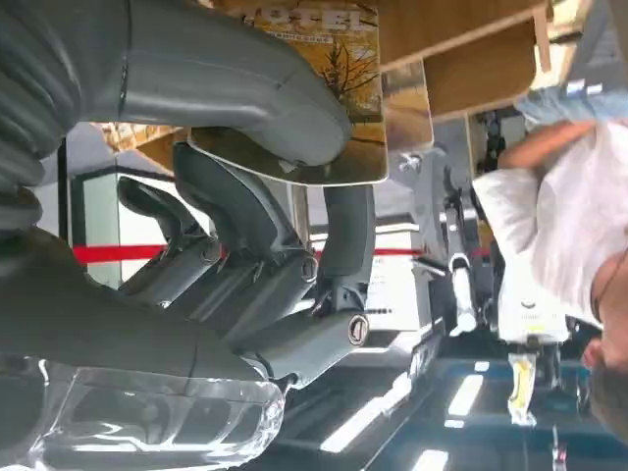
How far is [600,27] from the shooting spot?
0.353m

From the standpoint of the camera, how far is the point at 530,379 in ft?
5.753

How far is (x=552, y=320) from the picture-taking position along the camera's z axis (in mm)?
1732

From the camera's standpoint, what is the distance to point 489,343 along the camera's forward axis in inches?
225.73

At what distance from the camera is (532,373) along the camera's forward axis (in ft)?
5.744

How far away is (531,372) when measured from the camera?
1750 mm

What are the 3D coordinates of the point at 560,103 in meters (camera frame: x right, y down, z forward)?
(0.310, -0.166, 0.517)

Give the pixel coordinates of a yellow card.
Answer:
[362, 93]

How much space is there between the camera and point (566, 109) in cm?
52.9

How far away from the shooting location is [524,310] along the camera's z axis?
1.770 metres

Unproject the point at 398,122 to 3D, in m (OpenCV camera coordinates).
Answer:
(0.038, -0.051, 0.190)
